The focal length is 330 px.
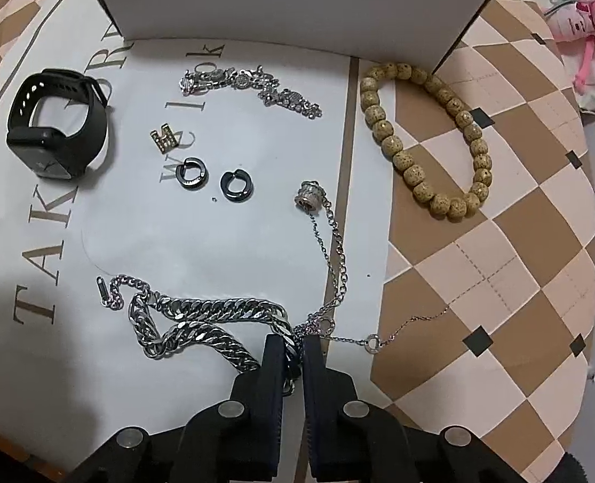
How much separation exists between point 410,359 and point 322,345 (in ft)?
0.131

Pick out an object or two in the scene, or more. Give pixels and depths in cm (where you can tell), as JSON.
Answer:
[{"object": "thin silver necklace", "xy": [332, 249]}, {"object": "gold letter charm", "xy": [164, 138], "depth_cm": 13.8}, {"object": "pink toy", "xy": [585, 21]}, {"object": "crystal bracelet", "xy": [252, 85]}, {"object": "thick silver curb chain", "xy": [199, 319]}, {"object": "black smartwatch", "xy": [57, 129]}]

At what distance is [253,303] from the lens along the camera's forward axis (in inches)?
5.04

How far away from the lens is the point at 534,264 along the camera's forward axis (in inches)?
5.63

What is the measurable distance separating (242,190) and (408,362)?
0.102 metres

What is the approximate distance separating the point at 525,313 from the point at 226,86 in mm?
189

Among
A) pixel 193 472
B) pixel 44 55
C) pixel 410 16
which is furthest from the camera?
pixel 44 55

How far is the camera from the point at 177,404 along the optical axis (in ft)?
0.388

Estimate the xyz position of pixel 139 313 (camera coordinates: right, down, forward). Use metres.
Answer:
(-0.066, 0.029, 0.124)

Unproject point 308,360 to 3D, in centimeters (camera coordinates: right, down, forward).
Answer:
(0.4, 3.9, 10.2)

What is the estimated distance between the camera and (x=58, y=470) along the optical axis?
0.339ft

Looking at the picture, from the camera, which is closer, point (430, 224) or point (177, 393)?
point (177, 393)

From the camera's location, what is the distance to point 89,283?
12.3 cm

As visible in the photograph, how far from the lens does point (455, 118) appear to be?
0.152 meters

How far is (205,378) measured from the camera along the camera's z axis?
12.1cm

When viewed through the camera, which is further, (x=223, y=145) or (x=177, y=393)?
(x=223, y=145)

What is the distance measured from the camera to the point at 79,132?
11.1 centimetres

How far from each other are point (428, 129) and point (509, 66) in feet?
0.342
